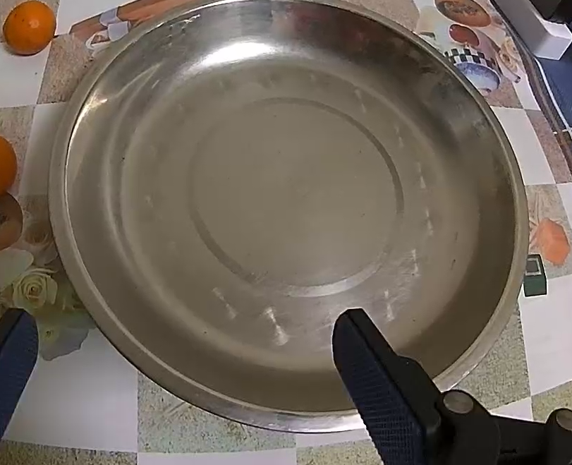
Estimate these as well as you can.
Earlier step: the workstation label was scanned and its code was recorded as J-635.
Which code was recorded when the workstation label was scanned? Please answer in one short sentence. The recorded code was J-635.
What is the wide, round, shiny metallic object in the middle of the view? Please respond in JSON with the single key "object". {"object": "bowl"}
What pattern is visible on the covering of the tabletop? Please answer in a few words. Checked squares with printed pictures
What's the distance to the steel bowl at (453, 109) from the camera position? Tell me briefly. Around 9.3 in.
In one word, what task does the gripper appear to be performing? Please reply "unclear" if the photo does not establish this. Unclear
